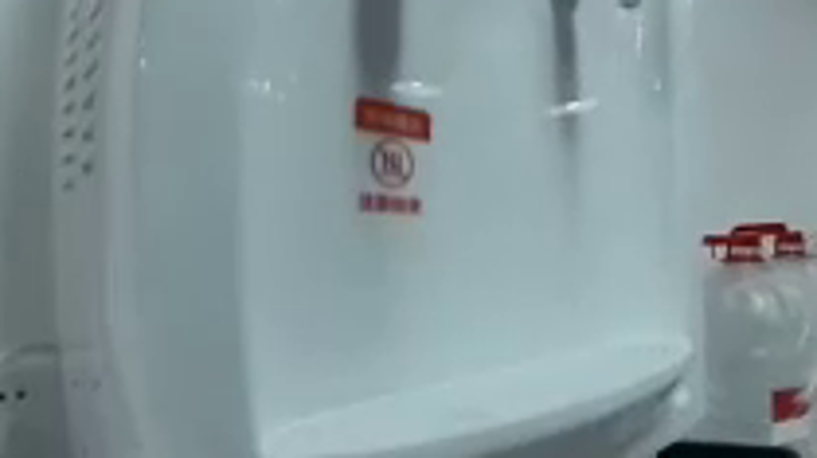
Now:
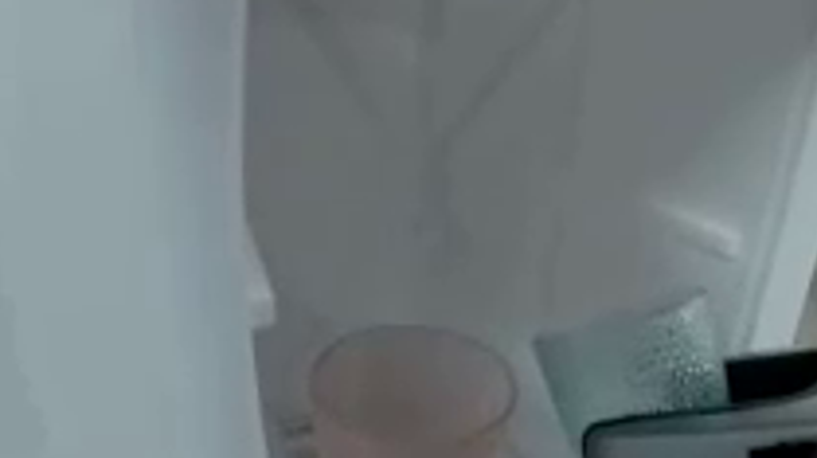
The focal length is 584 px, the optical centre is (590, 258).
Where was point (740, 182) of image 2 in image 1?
out of view
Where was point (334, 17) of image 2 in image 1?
out of view
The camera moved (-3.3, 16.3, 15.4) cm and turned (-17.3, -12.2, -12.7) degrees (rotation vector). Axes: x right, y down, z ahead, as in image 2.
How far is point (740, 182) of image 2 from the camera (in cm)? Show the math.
Same point in image 1: out of view, so can't triangulate
Depth by eye ≈ 28.8 cm
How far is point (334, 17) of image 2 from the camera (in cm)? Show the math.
Same point in image 1: out of view, so can't triangulate
Depth by eye ≈ 26.1 cm
